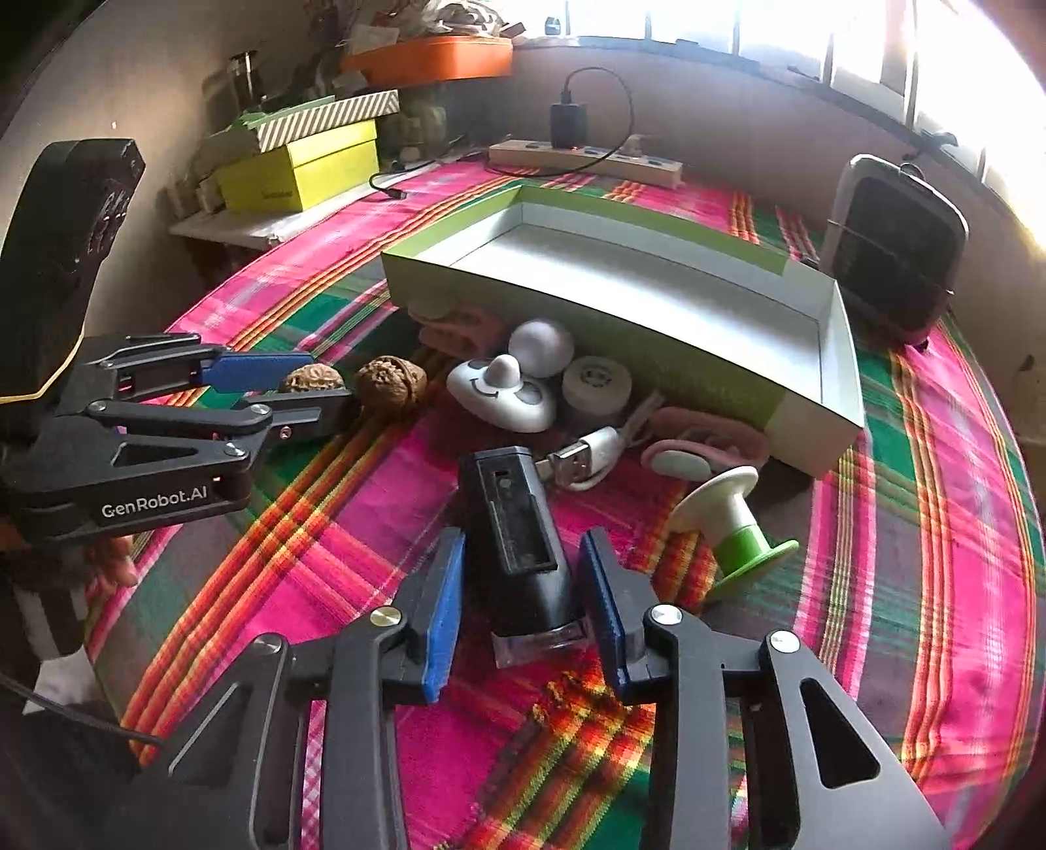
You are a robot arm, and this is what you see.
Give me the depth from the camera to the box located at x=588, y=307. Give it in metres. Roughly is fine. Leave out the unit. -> 0.15
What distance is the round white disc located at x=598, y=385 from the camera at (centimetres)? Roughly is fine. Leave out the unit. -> 15
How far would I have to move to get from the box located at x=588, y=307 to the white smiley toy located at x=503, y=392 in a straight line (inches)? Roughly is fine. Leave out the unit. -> 2
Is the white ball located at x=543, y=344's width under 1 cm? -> No
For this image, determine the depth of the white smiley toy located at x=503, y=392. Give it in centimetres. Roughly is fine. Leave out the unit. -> 14
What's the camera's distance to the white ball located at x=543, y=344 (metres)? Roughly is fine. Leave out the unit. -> 0.15
